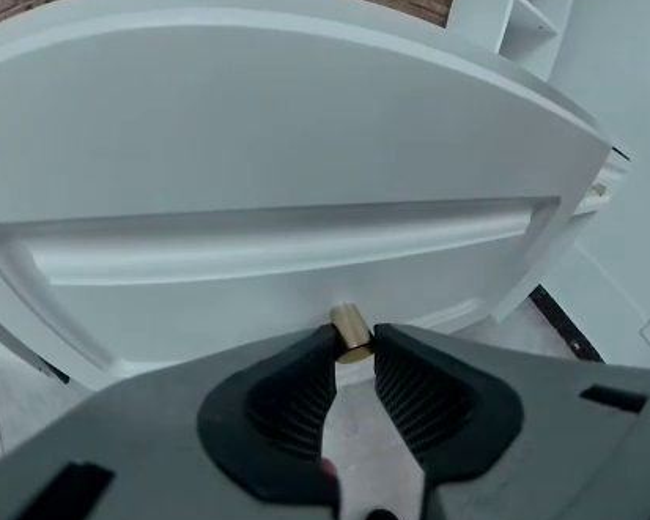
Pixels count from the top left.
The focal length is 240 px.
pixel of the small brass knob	column 348, row 328
